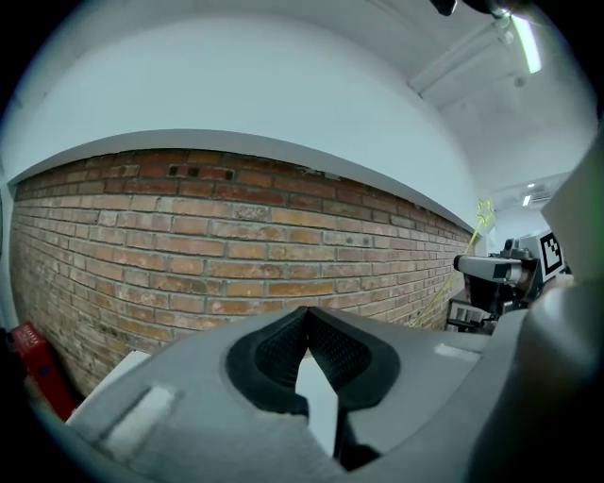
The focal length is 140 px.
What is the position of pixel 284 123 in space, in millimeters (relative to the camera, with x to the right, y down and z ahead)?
(-49, -311, 315)

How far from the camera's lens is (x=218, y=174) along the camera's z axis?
1.253ft

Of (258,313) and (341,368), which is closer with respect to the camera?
(341,368)

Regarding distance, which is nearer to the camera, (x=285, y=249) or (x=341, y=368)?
(x=341, y=368)

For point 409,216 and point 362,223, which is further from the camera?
point 409,216

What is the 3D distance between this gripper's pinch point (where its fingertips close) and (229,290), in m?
0.356

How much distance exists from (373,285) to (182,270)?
0.680 m

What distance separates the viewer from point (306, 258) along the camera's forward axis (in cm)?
45.8

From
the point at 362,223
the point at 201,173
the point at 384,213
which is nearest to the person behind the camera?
the point at 201,173

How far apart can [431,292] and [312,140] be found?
1112 millimetres

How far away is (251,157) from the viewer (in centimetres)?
41.8

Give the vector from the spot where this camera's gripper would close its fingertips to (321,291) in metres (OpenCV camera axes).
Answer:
(0.054, 0.122, 0.357)

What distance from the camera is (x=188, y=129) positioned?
238mm

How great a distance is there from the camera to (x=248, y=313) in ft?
1.266

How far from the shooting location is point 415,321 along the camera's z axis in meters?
0.654

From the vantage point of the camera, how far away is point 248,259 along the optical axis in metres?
0.400

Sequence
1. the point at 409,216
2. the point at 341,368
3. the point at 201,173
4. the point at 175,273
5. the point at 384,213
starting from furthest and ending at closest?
the point at 409,216 > the point at 384,213 > the point at 201,173 > the point at 175,273 > the point at 341,368

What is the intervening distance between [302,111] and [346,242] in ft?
1.500

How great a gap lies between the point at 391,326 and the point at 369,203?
593 millimetres

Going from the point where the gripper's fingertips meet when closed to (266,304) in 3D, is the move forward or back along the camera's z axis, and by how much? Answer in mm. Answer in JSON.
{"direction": "forward", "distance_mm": 296}

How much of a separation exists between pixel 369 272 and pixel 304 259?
0.288m

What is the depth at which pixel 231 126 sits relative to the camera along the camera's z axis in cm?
27.1

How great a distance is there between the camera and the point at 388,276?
1.900 ft

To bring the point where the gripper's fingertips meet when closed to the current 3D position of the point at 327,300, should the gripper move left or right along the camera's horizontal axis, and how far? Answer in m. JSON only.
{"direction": "right", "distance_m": 0.075}

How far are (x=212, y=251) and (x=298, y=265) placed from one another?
261 mm

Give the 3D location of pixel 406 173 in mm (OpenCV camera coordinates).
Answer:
(420, -272, 476)

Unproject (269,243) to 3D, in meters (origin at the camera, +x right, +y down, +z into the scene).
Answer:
(-0.101, 0.012, 0.423)
